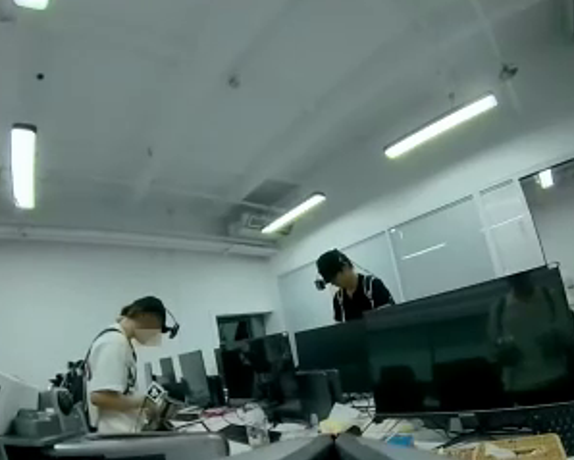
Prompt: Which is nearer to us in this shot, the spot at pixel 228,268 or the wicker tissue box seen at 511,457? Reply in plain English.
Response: Closer: the wicker tissue box seen at 511,457

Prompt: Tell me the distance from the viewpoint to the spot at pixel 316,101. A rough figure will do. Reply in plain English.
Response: 3.1 m, roughly.

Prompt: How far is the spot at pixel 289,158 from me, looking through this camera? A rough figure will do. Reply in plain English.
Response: 3.9 m.

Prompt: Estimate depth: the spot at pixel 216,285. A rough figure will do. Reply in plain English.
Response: Maybe 4.6 m.

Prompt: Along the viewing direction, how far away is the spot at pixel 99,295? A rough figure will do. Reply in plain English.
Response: I'd estimate 3.6 m.

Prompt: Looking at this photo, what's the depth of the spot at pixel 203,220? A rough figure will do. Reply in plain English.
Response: Close to 4.7 m.

